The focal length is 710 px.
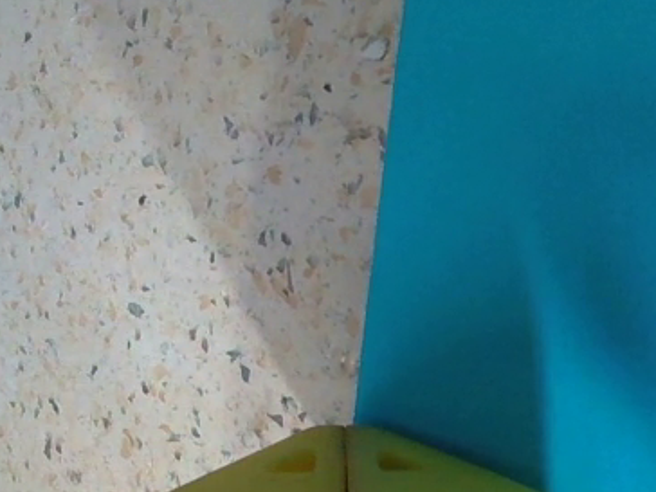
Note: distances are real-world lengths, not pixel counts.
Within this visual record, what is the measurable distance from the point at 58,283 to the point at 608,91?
11.6 cm

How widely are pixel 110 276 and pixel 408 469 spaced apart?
75mm

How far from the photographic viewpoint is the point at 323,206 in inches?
3.85

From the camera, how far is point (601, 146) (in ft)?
0.227

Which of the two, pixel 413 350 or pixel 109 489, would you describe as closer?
pixel 413 350

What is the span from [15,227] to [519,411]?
122mm

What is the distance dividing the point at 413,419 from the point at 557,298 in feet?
0.081

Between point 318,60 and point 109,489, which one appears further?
point 109,489

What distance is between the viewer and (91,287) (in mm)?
139

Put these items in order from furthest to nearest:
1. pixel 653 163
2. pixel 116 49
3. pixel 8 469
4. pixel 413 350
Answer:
1. pixel 8 469
2. pixel 116 49
3. pixel 413 350
4. pixel 653 163

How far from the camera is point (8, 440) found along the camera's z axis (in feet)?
0.547

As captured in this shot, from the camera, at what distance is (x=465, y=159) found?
0.260 feet

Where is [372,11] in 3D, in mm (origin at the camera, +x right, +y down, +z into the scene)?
(6, -30, 90)

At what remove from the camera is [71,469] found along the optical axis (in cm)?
14.9

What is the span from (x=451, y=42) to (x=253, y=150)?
3.8 centimetres

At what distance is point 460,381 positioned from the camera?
0.272 ft

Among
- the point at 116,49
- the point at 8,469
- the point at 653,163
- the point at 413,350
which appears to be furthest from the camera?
the point at 8,469

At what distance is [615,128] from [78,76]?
0.105 m

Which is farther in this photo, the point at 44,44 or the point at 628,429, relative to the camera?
the point at 44,44

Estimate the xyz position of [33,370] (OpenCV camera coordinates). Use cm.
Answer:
(-6.4, 2.7, 15.6)

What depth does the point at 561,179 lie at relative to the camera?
72mm

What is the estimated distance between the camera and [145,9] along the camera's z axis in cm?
12.1

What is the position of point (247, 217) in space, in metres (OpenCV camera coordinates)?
(-0.012, -0.005, 0.108)
